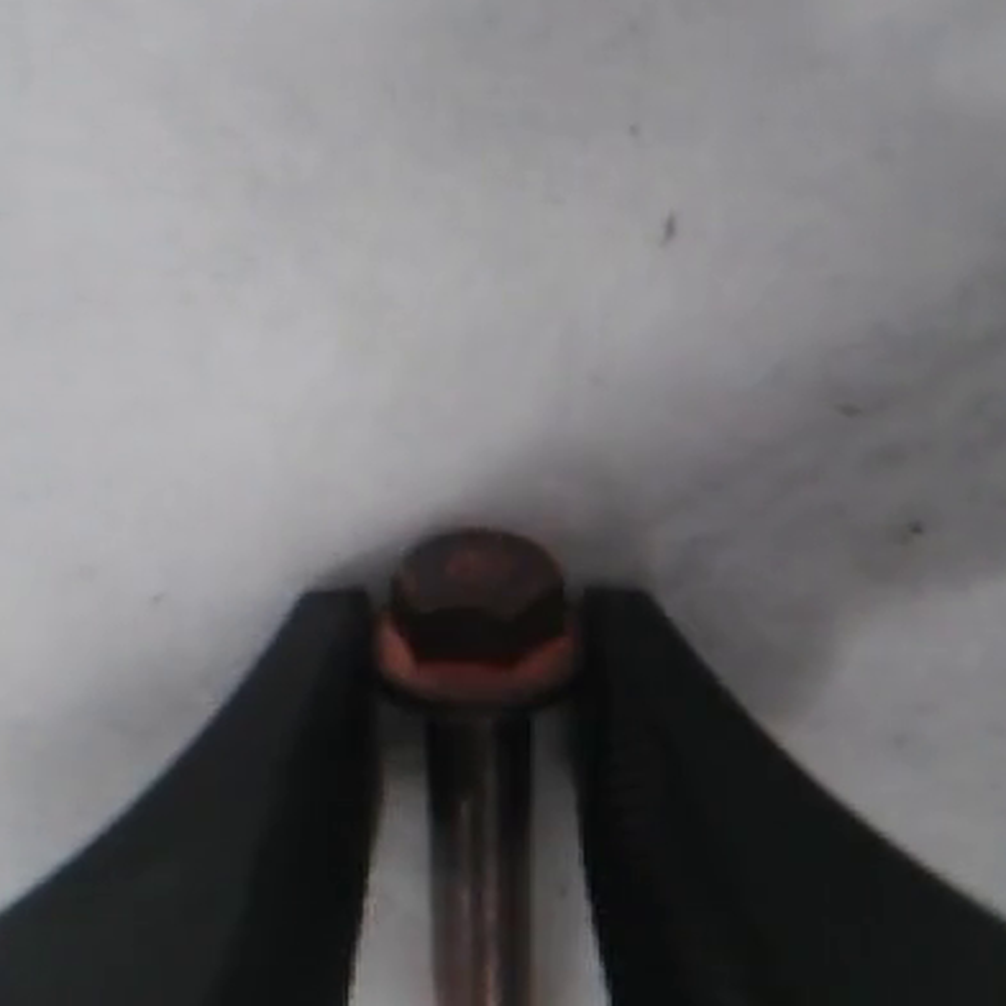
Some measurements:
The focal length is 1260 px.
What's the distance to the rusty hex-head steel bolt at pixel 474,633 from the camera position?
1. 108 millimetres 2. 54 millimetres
1. 108 millimetres
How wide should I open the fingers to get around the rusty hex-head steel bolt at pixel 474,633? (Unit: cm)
1.7 centimetres.
